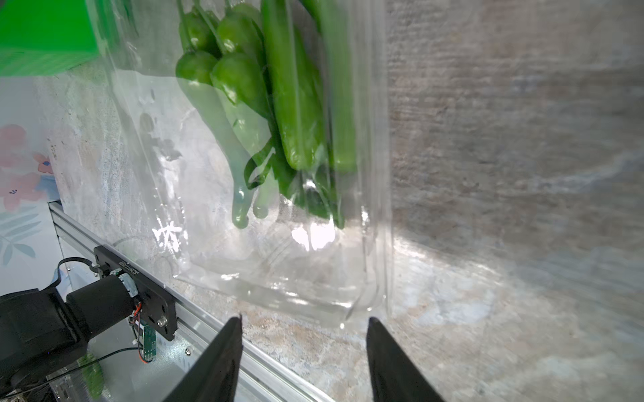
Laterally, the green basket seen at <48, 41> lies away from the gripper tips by 0.196 meters left.
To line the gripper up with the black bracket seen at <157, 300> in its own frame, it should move 0.199 meters left and 0.154 meters down.
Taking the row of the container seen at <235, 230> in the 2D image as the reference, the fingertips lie below it.
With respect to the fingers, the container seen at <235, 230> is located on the left.
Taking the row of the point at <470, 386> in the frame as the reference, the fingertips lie above it.
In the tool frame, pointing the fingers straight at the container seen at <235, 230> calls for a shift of 0.067 meters left and 0.026 meters down.
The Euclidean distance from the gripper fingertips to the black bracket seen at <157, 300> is 0.291 meters.
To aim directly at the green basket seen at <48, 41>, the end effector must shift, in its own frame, up.
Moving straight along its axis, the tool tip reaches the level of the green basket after 0.136 meters.
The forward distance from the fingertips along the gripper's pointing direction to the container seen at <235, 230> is 0.108 meters.
